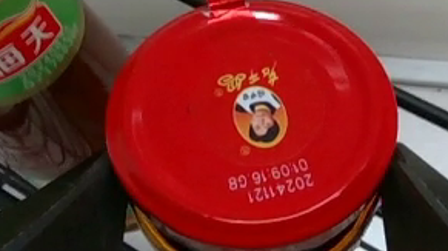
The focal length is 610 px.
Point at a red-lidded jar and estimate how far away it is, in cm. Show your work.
Pixel: (251, 114)
Edges: (108, 117), (373, 211)
Span in the image = sqrt((373 - 108)^2 + (211 - 117)^2) = 281 px
Real span: about 6.2 cm
Distance from the camera = focal length * real span / span in the image = 610 * 6.2 / 281 = 13.5 cm
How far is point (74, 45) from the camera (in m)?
0.155
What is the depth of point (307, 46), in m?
0.144
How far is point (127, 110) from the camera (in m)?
0.133
